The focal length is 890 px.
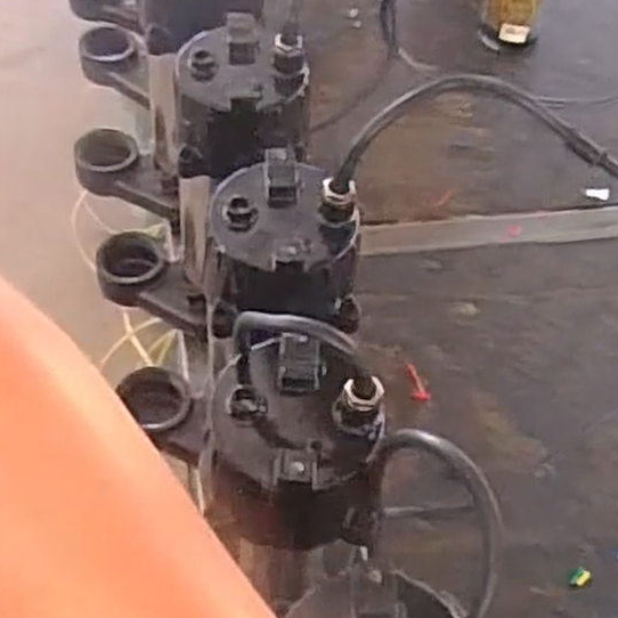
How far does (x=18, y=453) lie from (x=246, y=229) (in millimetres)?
255

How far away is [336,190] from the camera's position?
0.489 m

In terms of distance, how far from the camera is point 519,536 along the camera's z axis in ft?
2.091

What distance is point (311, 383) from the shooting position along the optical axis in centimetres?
43.8

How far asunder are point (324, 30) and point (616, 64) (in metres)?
0.326

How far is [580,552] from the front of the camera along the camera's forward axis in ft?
2.094

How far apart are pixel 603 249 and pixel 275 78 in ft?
1.304

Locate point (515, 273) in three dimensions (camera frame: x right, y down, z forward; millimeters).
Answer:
(186, -32, 791)

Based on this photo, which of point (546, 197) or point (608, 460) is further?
point (546, 197)

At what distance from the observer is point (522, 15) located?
95.0 cm

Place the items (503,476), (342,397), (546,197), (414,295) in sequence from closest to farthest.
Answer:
(342,397)
(503,476)
(414,295)
(546,197)

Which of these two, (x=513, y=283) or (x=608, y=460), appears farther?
(x=513, y=283)

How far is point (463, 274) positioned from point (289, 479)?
1.405 ft

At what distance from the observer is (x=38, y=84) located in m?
2.063

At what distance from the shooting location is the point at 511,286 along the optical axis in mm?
780

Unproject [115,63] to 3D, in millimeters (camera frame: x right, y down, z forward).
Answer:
(-186, -238, 877)

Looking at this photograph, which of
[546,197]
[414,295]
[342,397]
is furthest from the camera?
[546,197]

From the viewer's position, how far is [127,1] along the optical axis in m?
0.957

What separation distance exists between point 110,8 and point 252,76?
1.415ft

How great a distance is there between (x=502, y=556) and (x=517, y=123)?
1.549ft

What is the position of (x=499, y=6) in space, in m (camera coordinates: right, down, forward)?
(0.207, -0.327, 0.957)

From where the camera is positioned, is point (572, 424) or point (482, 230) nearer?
point (572, 424)

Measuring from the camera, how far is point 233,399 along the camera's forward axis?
0.426m
